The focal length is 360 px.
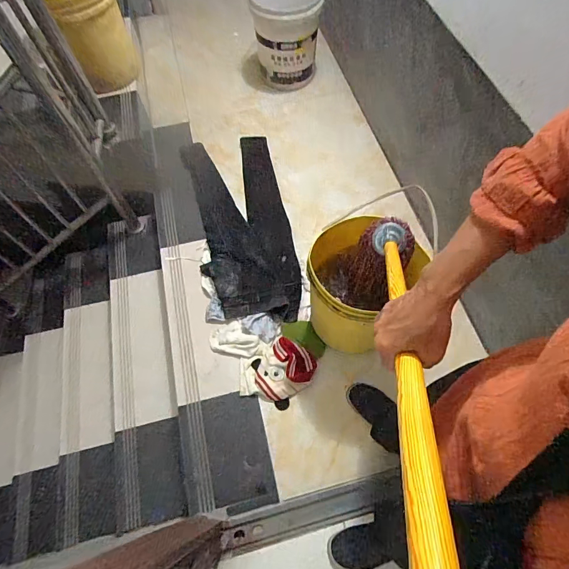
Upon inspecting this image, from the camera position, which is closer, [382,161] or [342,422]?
[342,422]

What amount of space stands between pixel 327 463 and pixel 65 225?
1347 mm

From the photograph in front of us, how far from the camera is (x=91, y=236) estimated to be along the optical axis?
1.592m

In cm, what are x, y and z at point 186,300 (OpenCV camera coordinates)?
(-34.3, 5.6, 127.9)

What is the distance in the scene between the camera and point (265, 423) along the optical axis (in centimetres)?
110.5

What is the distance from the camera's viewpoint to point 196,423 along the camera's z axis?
1102 mm

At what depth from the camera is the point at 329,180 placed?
151.0 centimetres

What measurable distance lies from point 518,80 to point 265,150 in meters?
0.995

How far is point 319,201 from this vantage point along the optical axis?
1489 mm

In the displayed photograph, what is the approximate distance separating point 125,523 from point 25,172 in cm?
124.1

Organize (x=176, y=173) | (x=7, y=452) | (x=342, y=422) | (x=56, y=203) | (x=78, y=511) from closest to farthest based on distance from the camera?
(x=342, y=422) → (x=78, y=511) → (x=56, y=203) → (x=176, y=173) → (x=7, y=452)

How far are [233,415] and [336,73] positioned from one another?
1.729 m

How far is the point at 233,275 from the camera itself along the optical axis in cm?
131.3

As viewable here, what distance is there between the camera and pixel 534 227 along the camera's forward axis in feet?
1.047

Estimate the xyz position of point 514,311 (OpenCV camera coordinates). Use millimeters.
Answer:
(725, 86, 1147)

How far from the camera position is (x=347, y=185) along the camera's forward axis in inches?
58.74

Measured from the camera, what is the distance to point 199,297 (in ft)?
4.213

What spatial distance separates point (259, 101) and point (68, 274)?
121.6cm

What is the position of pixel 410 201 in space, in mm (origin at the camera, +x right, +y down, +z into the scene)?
(457, -299, 1316)

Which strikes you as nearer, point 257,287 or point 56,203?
point 257,287

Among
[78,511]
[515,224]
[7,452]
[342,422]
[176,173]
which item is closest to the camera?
[515,224]

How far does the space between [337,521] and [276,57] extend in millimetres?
1812

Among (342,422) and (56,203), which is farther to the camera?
(56,203)
